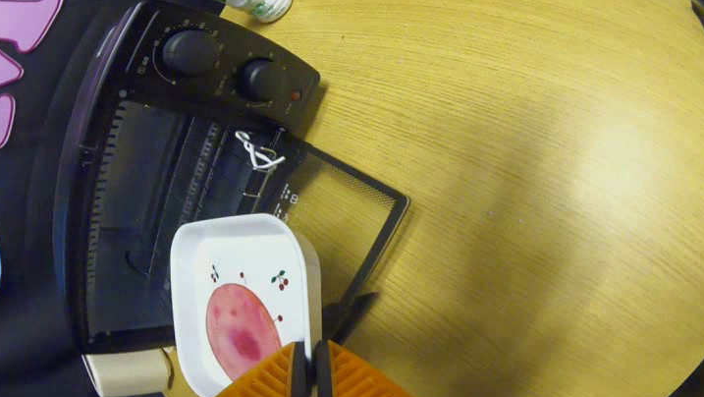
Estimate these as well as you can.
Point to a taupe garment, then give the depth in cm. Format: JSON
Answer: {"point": null, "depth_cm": null}
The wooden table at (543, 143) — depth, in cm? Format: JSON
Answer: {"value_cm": 19.0}
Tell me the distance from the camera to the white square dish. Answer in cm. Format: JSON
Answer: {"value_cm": 18.4}
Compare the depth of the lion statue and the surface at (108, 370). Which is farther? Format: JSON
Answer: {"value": null}
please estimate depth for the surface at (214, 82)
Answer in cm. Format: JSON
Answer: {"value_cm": 19.9}
